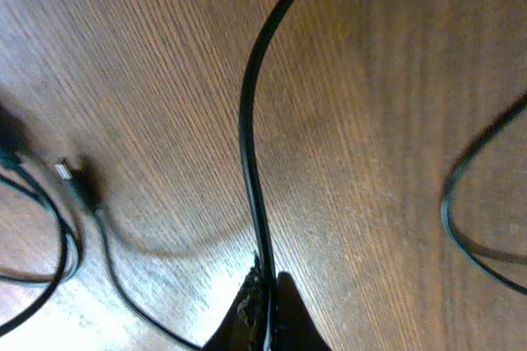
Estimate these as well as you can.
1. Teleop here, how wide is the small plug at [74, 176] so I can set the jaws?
Approximately 0.010 m.
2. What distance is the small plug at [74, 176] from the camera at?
Approximately 0.142 m.
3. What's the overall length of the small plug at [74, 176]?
Approximately 0.027 m.
